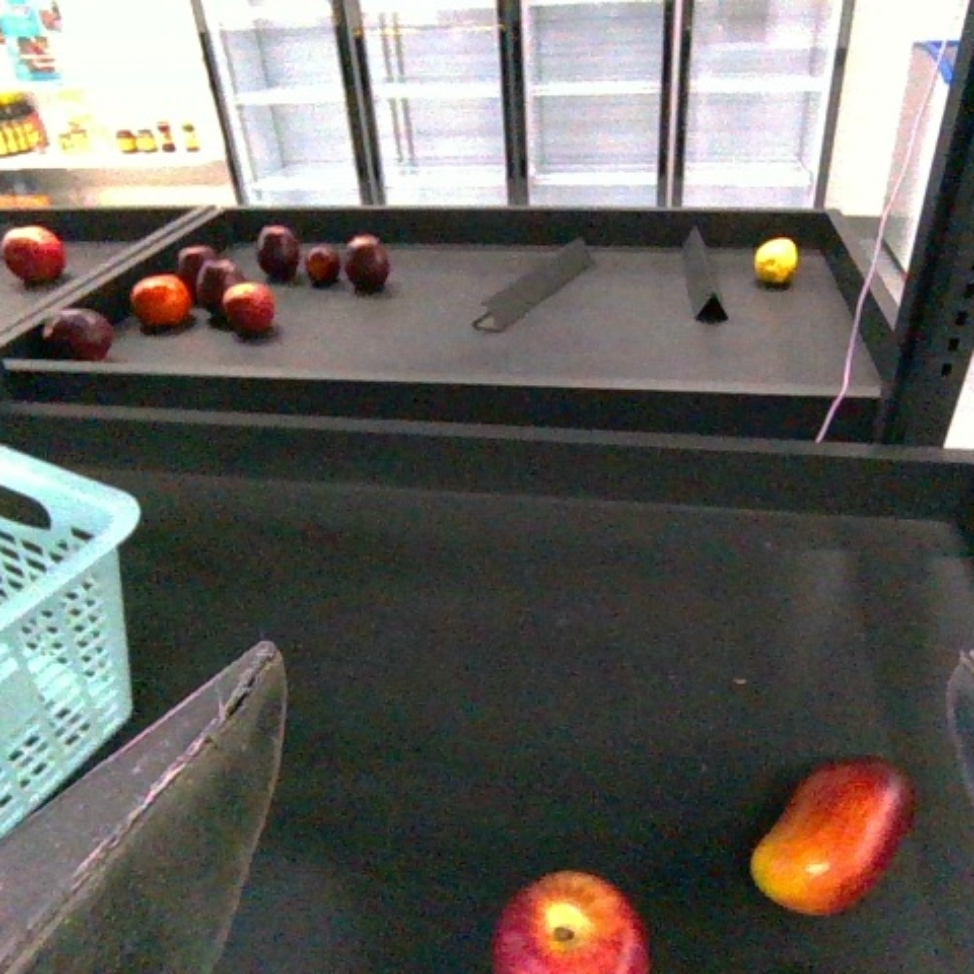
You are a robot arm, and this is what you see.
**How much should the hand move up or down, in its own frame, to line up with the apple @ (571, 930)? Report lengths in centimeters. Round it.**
33 centimetres down.

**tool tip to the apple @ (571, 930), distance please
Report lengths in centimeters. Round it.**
Approx. 37 centimetres.

